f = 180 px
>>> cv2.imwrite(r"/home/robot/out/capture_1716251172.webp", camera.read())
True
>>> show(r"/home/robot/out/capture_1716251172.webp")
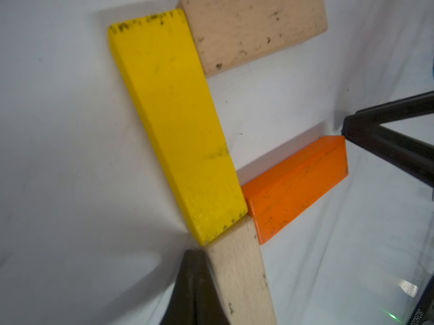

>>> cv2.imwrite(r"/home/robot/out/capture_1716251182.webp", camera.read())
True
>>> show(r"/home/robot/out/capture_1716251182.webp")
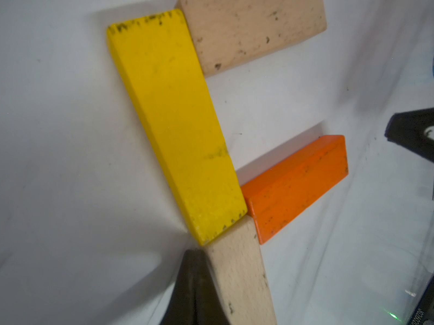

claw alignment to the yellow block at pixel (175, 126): Left 0.7cm and up 6.6cm
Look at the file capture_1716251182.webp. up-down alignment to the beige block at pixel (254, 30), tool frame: Up 9.9cm
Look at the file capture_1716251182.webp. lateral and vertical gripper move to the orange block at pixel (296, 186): Right 6.0cm and up 2.6cm
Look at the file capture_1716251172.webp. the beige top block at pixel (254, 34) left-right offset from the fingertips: Right 2.7cm
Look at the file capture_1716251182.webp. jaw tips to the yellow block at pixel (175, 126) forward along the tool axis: 0.7cm
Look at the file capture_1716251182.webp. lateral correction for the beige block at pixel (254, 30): Right 2.7cm
